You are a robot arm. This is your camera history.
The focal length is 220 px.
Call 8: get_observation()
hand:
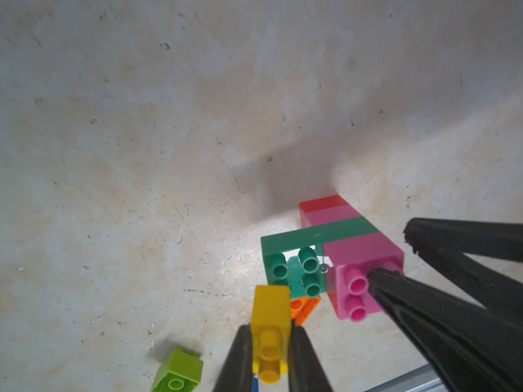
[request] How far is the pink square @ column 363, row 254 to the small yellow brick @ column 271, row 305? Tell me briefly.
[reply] I get 5.3 centimetres.
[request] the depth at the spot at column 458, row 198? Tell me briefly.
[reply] Roughly 17.2 centimetres.
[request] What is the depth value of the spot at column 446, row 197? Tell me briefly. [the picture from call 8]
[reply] Somewhere near 17.1 centimetres.
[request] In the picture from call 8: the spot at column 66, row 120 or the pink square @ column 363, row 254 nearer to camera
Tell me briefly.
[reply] The pink square @ column 363, row 254 is the nearer one.
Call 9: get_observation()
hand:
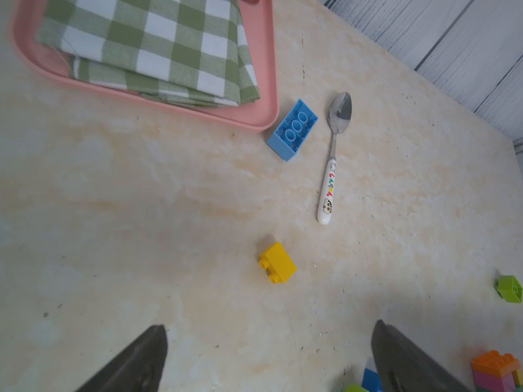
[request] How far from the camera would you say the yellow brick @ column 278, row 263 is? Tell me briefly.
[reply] 20.4 centimetres or so.
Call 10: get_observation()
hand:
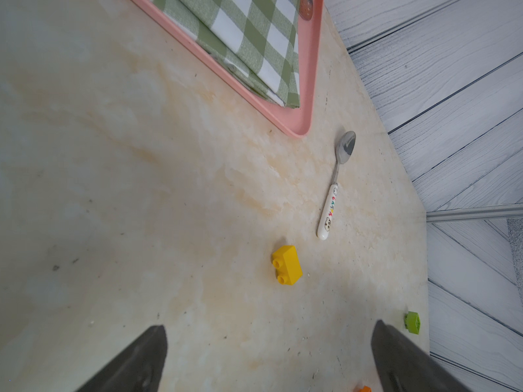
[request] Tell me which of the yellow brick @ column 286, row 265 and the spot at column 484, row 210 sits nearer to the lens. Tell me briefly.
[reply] The yellow brick @ column 286, row 265 is nearer the lens.
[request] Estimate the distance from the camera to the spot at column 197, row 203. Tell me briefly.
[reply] The depth is 16.8 centimetres.
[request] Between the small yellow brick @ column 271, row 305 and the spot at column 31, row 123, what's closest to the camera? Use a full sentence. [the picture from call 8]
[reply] The closer one is the small yellow brick @ column 271, row 305.
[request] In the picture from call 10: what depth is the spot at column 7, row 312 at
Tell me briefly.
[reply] About 9.7 centimetres.
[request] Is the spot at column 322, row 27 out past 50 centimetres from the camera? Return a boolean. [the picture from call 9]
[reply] False
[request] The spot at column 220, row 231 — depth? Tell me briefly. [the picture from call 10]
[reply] Close to 17.9 centimetres.
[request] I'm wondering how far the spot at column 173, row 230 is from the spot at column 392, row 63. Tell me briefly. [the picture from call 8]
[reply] 17.8 centimetres or so.
